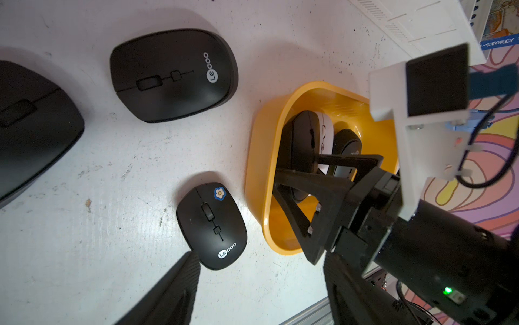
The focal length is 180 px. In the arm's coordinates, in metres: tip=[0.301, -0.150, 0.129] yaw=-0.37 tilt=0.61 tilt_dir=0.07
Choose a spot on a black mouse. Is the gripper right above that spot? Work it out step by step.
Black mouse: pixel (173, 70)
Spot straight below the gripper: (205, 195)
Offset right in the image ~ -0.020 m
Offset up in the image ~ 0.101 m
Image right, in the arm's axes = (cos(yaw), sin(yaw)) = (cos(-0.37), sin(-0.37)) = (0.932, -0.362)
Image up, in the arm's axes = (-sin(yaw), cos(yaw)) = (0.362, 0.932)
Move = offset right * image right + offset up * image up = -0.020 * (0.932, -0.362) + 0.101 * (0.362, 0.932) = (0.018, 0.101) m
Goal = tip + move = (0.301, -0.150) + (0.018, 0.101) = (0.319, -0.049) m
Length of the move = sqrt(0.018**2 + 0.101**2) = 0.103 m
Lined up (within 0.02 m)? 0.103 >= 0.02, so no
